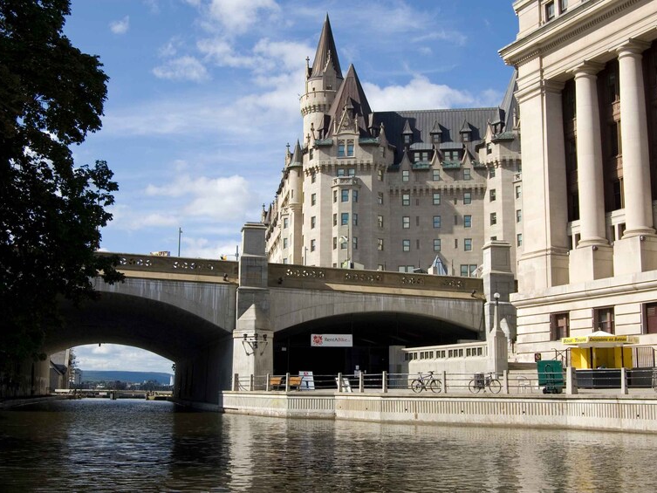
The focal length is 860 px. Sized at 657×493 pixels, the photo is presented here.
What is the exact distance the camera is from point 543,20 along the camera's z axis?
4914cm

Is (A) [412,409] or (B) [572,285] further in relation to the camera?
(B) [572,285]

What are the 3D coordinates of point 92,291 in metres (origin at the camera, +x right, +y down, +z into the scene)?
(-7.37, 1.42, 26.70)

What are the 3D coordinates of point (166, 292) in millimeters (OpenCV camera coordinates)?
(-9435, 2689, 49678)

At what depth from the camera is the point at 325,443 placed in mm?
24891

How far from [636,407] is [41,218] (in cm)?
1917

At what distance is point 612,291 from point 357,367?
19125 millimetres

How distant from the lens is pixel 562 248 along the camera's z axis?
47461mm

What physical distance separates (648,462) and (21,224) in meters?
17.5

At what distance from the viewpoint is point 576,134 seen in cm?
4756

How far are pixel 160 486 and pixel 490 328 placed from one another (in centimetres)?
4283

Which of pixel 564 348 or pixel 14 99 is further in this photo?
pixel 564 348

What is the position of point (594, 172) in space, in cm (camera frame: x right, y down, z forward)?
(1408, -392, 4547)

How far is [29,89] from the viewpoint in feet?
75.5

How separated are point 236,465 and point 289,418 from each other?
19.8 m

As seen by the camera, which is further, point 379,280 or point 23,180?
point 379,280

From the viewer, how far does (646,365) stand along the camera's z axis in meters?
38.6

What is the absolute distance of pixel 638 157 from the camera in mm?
42644

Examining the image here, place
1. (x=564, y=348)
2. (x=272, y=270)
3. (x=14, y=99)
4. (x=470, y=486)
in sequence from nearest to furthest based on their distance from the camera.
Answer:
(x=470, y=486) → (x=14, y=99) → (x=564, y=348) → (x=272, y=270)

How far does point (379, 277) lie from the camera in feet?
186

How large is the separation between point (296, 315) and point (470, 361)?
13.5 metres

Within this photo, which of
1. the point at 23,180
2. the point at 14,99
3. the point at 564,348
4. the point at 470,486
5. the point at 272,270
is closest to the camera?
the point at 470,486

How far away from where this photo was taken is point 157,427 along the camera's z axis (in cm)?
3430
